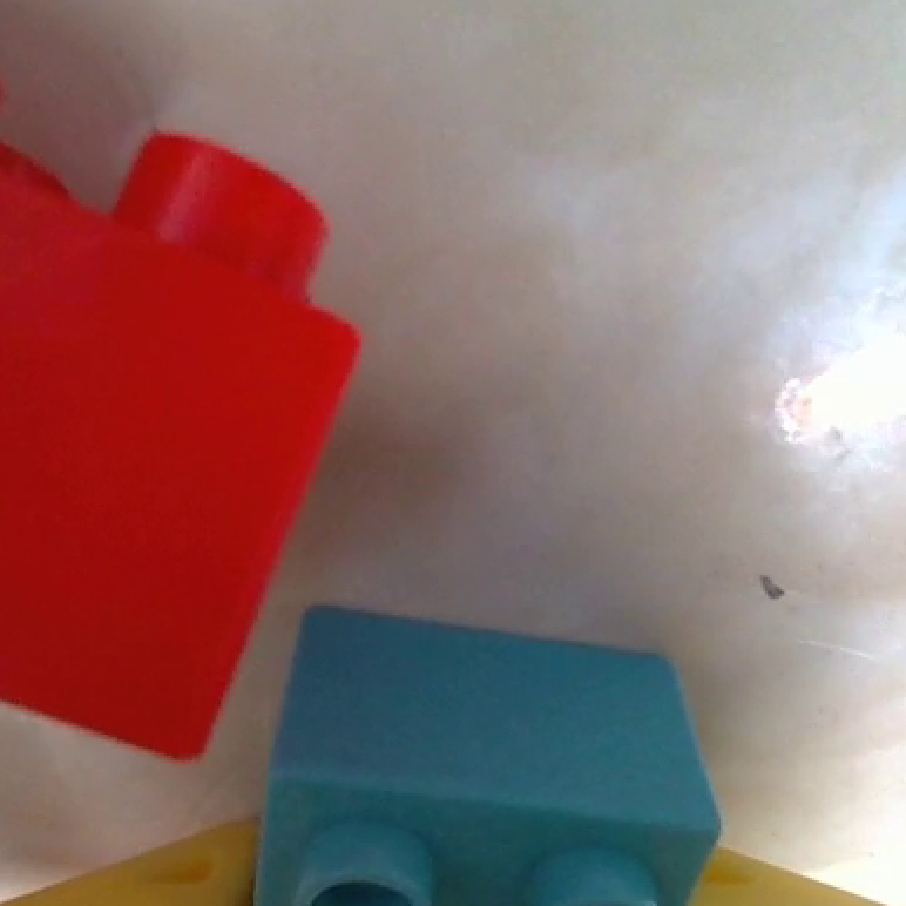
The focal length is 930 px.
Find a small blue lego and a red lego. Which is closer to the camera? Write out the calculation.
Small blue lego: at (494, 827), depth ≈ 6.4 cm
Red lego: at (15, 435), depth ≈ 3.4 cm
Depths: 3.4 < 6.4
Closer: red lego
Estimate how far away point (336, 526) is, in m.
0.073
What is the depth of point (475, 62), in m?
0.056
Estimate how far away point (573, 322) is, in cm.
6.4
